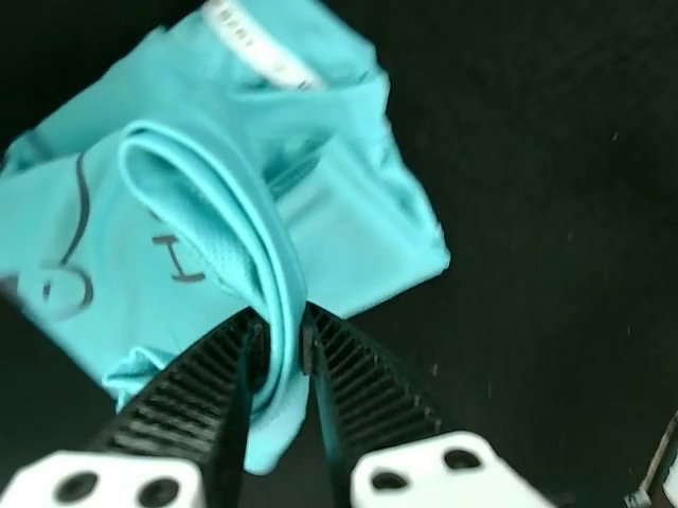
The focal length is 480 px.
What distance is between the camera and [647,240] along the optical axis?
21.3cm

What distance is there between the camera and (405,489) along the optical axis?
0.240ft

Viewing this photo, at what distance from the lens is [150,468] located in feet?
0.239

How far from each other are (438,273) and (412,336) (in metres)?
0.033

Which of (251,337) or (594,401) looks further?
(594,401)

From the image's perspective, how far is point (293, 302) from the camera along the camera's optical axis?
5.04 inches

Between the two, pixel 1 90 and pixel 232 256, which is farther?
pixel 1 90

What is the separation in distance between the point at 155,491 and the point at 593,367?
0.210 m

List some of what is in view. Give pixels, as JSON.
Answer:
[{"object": "teal shirt", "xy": [339, 212]}]

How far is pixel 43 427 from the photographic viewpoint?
10.96 inches

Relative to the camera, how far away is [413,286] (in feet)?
0.753

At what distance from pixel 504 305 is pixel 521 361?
0.093 feet

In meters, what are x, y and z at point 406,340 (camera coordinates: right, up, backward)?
(0.033, -0.040, -0.234)

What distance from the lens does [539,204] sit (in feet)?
0.711

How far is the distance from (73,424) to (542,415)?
25.5 cm

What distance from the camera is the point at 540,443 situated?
0.758 feet

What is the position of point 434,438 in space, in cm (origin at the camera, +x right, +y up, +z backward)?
(1.7, -3.1, -8.3)

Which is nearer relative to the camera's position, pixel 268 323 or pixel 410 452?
pixel 410 452
